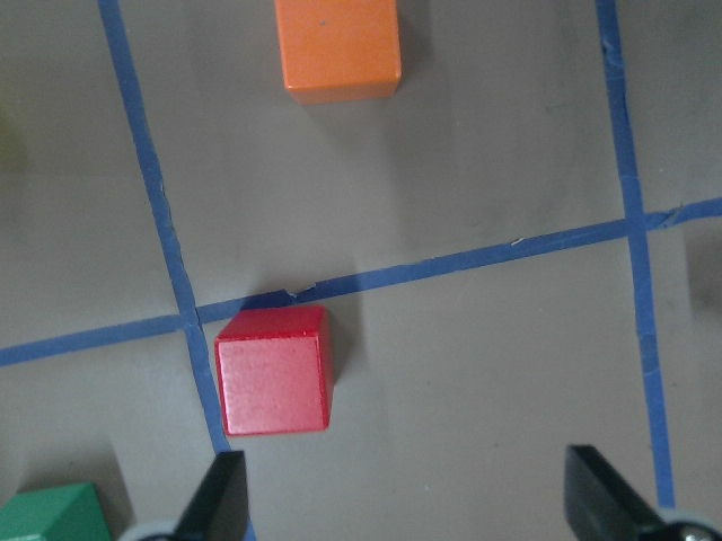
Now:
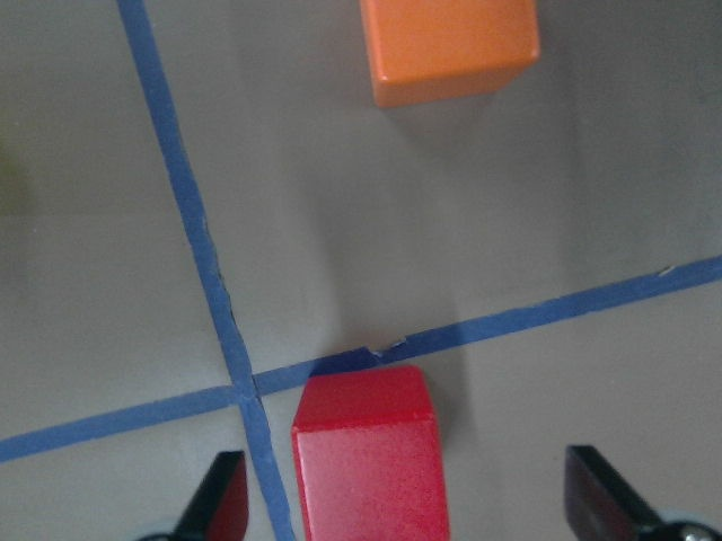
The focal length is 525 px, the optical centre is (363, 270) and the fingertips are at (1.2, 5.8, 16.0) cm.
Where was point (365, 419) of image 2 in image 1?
[268, 334]
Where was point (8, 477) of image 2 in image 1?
[2, 380]
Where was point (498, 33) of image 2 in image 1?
[371, 59]
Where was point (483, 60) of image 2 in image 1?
[359, 78]
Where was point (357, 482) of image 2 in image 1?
[260, 382]
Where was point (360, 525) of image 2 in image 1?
[262, 414]
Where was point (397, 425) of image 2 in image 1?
[291, 339]
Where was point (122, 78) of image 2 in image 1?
[101, 71]
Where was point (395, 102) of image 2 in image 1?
[306, 101]
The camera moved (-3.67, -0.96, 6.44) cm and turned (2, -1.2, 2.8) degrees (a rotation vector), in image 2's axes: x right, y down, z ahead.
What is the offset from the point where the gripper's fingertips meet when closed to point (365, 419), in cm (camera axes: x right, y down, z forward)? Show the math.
Match in image 1: (268, 334)
Lens distortion: small
With the camera's turn undone = (268, 334) rotated by (-2, 1.2, -2.8) degrees = (283, 357)
Parallax in x = 283 - 365 = -82 px
Pixels from centre = 283 - 363 = -80 px
Depth = (focal length × move right - pixels from centre × move ahead) / parallax = (525 × (-3.67) - (-80) × 6.44) / (-82) = (-1926.75 - (-515.2)) / (-82) = -1411.55 / (-82) = 17.2 cm
Right of the camera = (x - centre x) × depth / focal length = (365 - 363) × 17.2 / 525 = 0.1 cm
Down from the camera = (y - centre y) × depth / focal length = (419 - 270) × 17.2 / 525 = 4.9 cm
Offset = (right, down, depth) - fingertips = (0.1, 4.9, 17.2) - (1.2, 5.8, 16.0) = (-1.1, -0.9, 1.2) cm
If I closed now, would that point be between the fingertips? maybe
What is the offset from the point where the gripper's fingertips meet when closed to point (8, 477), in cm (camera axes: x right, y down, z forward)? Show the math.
Match in image 1: (2, 380)
Lens distortion: small
With the camera's turn undone = (2, 380) rotated by (-2, 1.2, -2.8) degrees = (21, 415)
Parallax in y = 415 - 477 = -62 px
Pixels from centre = 415 - 270 = 145 px
Depth = (focal length × move down - pixels from centre × move ahead) / parallax = (525 × (-0.96) - 145 × 6.44) / (-62) = (-504 - 933.8) / (-62) = -1437.8 / (-62) = 23.2 cm
Right of the camera = (x - centre x) × depth / focal length = (8 - 363) × 23.2 / 525 = -15.7 cm
Down from the camera = (y - centre y) × depth / focal length = (477 - 270) × 23.2 / 525 = 9.1 cm
Offset = (right, down, depth) - fingertips = (-15.7, 9.1, 23.2) - (1.2, 5.8, 16.0) = (-16.9, 3.3, 7.2) cm
If I closed now, would that point be between the fingertips? no
